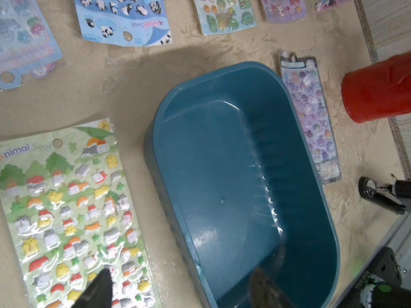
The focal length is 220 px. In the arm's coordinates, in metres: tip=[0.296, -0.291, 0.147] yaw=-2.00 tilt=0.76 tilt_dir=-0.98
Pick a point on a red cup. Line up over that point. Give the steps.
Red cup: pixel (392, 85)
Going straight down, the gripper lands at: (121, 229)
Gap right in the picture ≈ 0.378 m
Gap up in the picture ≈ 0.178 m
Picture right, in the arm's axes = (cos(yaw), sin(yaw)) = (cos(-2.00), sin(-2.00)) = (-0.416, -0.909)
Picture up, in the arm's axes = (-sin(yaw), cos(yaw)) = (0.909, -0.416)
Move = gap right · picture right + gap up · picture up = 0.378 · (-0.416, -0.909) + 0.178 · (0.909, -0.416) = (0.005, -0.418) m
Goal = tip + move = (0.296, -0.291) + (0.005, -0.418) = (0.301, -0.709) m
Distance to move = √(0.005² + (-0.418)²) = 0.418 m
Already lined up (within 0.02 m)? 0.418 ≥ 0.02, so no
